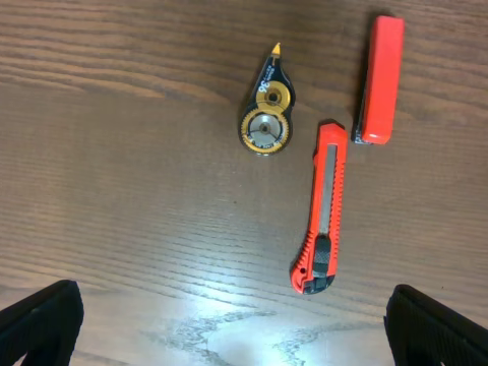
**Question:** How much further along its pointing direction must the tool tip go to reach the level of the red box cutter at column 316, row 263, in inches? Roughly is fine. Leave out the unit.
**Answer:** 6

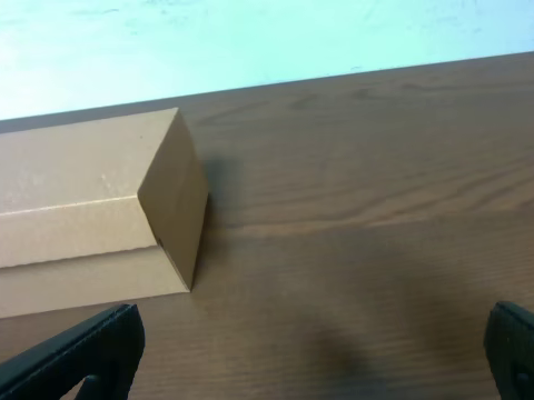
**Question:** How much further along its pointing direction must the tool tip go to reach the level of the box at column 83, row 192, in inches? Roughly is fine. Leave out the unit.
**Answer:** 6

